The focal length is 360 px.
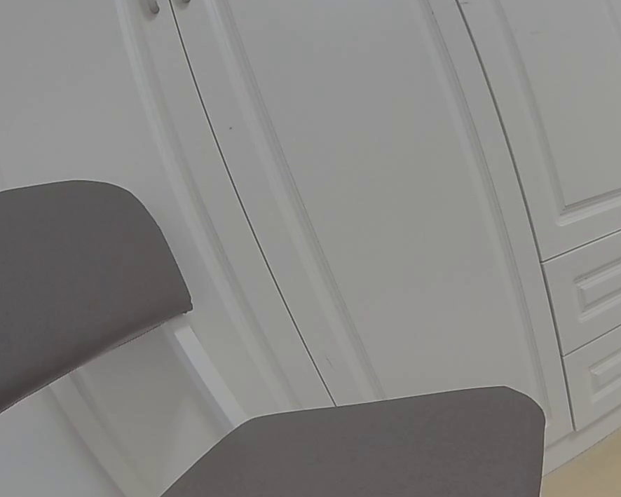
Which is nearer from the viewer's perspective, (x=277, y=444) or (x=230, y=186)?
(x=277, y=444)

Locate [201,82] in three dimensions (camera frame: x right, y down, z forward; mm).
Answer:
(-155, -229, 516)

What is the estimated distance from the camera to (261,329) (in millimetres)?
518

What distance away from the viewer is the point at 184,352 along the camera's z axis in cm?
45.8

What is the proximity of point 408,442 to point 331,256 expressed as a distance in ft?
1.04

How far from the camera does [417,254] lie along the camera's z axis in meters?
0.52

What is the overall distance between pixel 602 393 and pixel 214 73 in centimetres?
86.8

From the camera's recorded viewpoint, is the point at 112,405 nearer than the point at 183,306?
No

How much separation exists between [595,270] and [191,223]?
655 mm

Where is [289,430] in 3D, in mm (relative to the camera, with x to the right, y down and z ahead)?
(-29, 181, 346)

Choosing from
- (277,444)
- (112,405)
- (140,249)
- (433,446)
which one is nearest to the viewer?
(433,446)

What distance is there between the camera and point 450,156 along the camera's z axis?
0.52 metres

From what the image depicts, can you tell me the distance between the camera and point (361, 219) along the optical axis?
0.52 m

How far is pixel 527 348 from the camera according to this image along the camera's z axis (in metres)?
0.52

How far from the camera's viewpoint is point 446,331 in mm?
521

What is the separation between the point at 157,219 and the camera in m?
0.51

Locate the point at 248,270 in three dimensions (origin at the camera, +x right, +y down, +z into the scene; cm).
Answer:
(-8.5, 2.9, 51.8)

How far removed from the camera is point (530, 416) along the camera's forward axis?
20.1 cm

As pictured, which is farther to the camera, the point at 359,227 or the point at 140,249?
the point at 359,227

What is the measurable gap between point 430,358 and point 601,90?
1.905 feet

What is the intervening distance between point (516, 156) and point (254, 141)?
1.263ft

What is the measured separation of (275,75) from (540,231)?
1.516ft

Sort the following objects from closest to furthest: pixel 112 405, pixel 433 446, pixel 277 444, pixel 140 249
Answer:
1. pixel 433 446
2. pixel 277 444
3. pixel 140 249
4. pixel 112 405
